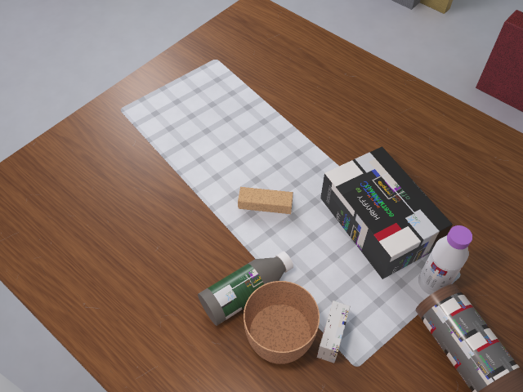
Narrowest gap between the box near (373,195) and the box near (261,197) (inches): 1.9 inches
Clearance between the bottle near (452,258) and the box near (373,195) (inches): 0.7 inches
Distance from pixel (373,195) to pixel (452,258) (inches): 6.3 inches
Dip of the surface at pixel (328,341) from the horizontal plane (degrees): 0 deg
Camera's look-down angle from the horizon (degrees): 55 deg
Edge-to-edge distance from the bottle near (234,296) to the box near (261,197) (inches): 3.5 inches
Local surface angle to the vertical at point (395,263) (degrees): 0 deg
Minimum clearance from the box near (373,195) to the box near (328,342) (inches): 3.5 inches
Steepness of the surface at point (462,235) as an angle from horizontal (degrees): 0 deg
